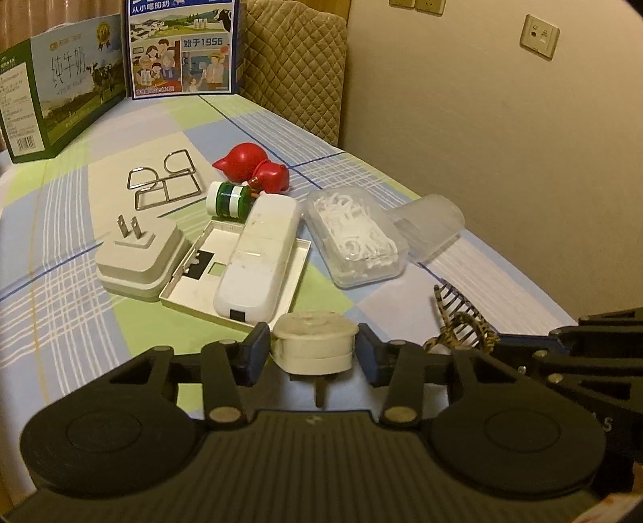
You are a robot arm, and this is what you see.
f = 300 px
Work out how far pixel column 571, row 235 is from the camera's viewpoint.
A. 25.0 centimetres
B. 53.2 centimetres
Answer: B.
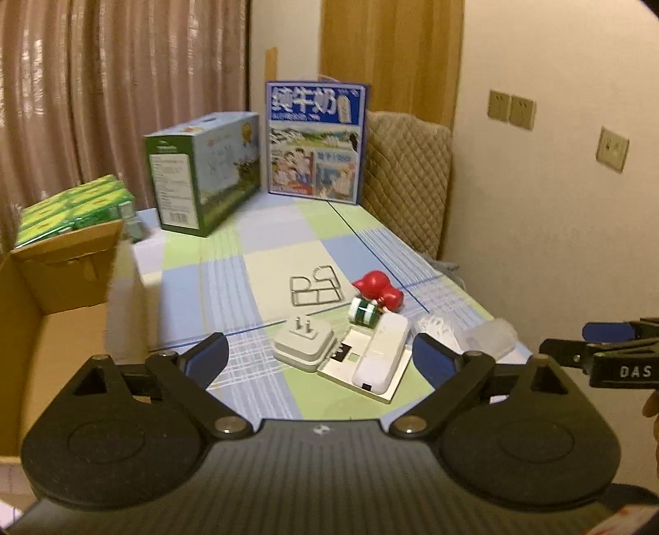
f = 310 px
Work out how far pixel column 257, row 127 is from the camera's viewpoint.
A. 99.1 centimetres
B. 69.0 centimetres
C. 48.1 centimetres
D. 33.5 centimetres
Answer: B.
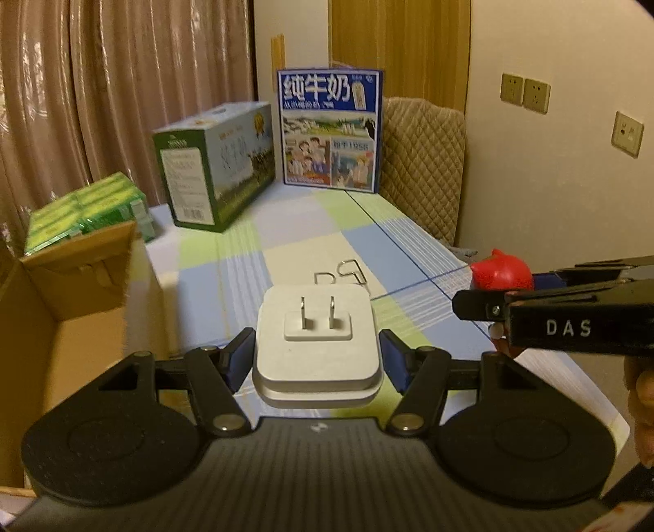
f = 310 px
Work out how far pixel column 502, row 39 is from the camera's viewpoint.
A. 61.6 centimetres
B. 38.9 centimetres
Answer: A.
